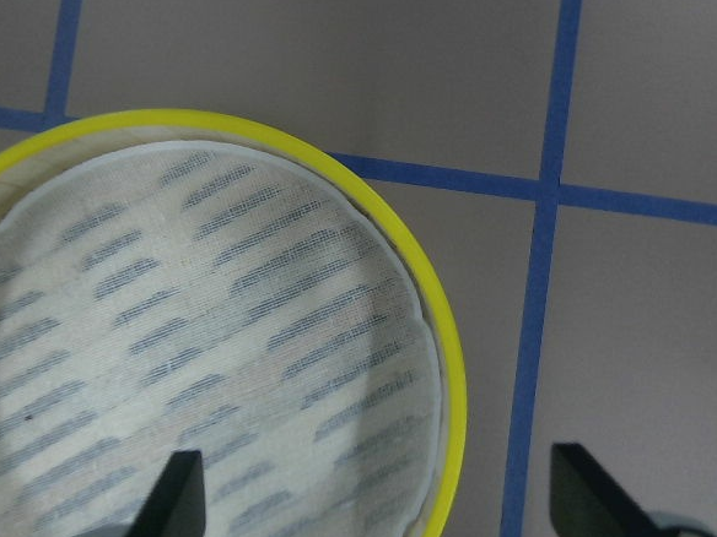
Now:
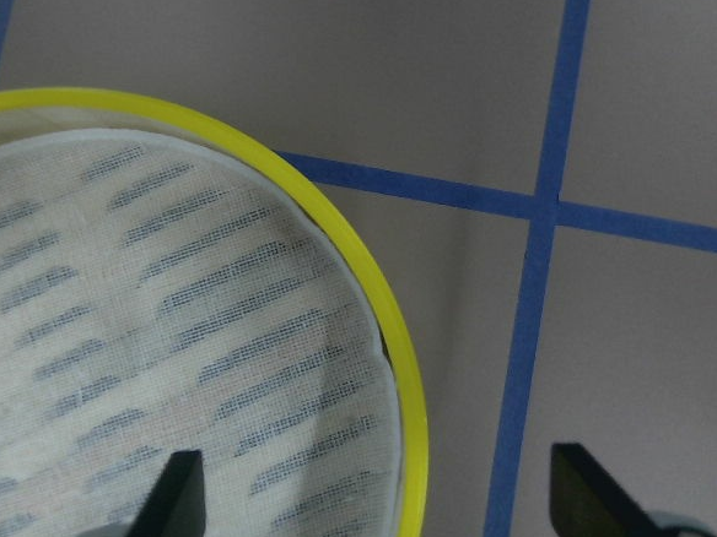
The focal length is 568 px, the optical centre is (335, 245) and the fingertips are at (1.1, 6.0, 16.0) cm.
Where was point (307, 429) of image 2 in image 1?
[360, 384]
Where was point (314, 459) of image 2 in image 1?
[367, 408]
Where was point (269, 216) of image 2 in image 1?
[320, 208]
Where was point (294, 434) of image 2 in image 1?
[349, 389]
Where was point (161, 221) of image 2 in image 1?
[229, 216]
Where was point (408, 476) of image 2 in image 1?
[453, 412]
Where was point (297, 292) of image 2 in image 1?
[347, 271]
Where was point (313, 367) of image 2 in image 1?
[363, 332]
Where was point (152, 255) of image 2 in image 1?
[223, 245]
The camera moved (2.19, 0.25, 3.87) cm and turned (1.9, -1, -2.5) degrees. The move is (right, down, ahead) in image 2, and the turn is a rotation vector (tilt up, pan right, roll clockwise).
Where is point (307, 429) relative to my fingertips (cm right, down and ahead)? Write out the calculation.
In image 1: (360, 384)
Lens distortion: small
Without the rotation = (360, 384) rotated by (-1.9, 1, 2.5) degrees = (364, 405)
Parallax in x = 364 - 307 = 57 px
Pixels from centre = 364 - 335 = 29 px
Depth = (focal length × move right - pixels from centre × move ahead) / parallax = (568 × 2.19 - 29 × 3.87) / 57 = (1243.92 - 112.23) / 57 = 1131.69 / 57 = 19.9 cm
Right of the camera = (x - centre x) × depth / focal length = (307 - 335) × 19.9 / 568 = -1.0 cm
Down from the camera = (y - centre y) × depth / focal length = (429 - 245) × 19.9 / 568 = 6.4 cm
Offset = (right, down, depth) - fingertips = (-1.0, 6.4, 19.9) - (1.1, 6.0, 16.0) = (-2.1, 0.4, 3.9) cm
Would the fingertips close on that exact spot? no
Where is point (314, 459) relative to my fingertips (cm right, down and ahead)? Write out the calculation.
In image 1: (367, 408)
Lens distortion: small
Without the rotation = (367, 408) rotated by (-1.9, 1, 2.5) degrees = (370, 430)
Parallax in x = 370 - 314 = 56 px
Pixels from centre = 370 - 335 = 35 px
Depth = (focal length × move right - pixels from centre × move ahead) / parallax = (568 × 2.19 - 35 × 3.87) / 56 = (1243.92 - 135.45) / 56 = 1108.47 / 56 = 19.8 cm
Right of the camera = (x - centre x) × depth / focal length = (314 - 335) × 19.8 / 568 = -0.7 cm
Down from the camera = (y - centre y) × depth / focal length = (459 - 245) × 19.8 / 568 = 7.5 cm
Offset = (right, down, depth) - fingertips = (-0.7, 7.5, 19.8) - (1.1, 6.0, 16.0) = (-1.8, 1.5, 3.8) cm
Would the fingertips close on that exact spot? no
